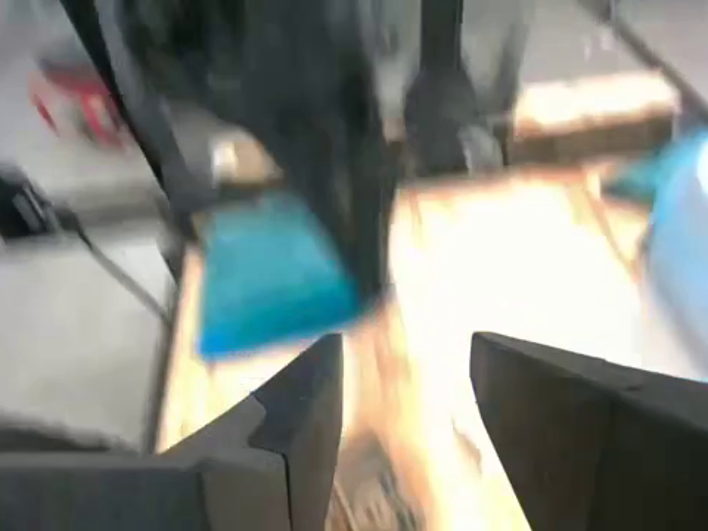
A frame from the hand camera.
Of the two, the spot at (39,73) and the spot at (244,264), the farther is the spot at (39,73).
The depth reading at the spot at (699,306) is 0.247 m.
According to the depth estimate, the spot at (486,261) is 0.574 m from the camera.
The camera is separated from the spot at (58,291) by 1.665 m.
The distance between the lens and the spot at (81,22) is 0.487 m.
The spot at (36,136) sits 2.239 m from the camera.
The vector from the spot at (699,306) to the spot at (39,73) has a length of 3.238 m.
